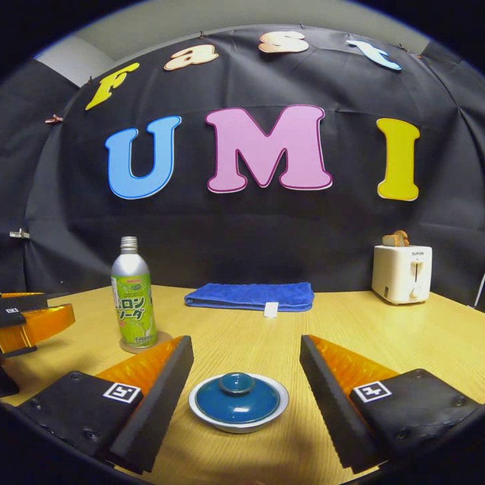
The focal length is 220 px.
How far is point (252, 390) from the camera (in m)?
0.136
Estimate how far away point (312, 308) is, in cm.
56.0
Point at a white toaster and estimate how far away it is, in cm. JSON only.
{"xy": [402, 263], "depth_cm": 45.4}
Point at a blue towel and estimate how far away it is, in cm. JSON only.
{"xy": [246, 297], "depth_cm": 62.3}
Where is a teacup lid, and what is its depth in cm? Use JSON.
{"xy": [237, 399], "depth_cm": 12.4}
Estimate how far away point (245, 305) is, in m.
0.581
